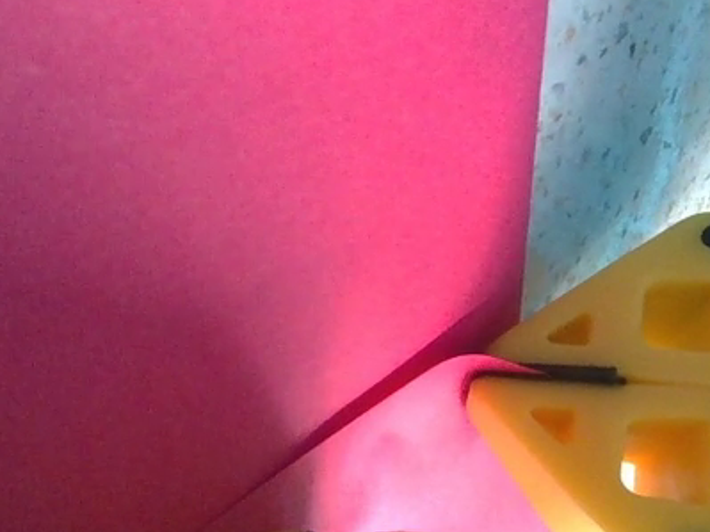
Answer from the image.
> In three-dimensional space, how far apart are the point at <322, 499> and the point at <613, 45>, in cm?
~7.9 cm
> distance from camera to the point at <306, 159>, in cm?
~6.9 cm
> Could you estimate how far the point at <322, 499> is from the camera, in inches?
~3.5 in
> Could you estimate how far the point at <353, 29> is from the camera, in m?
~0.068 m
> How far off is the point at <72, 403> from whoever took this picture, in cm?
~5.9 cm
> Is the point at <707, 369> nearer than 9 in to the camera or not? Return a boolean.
true
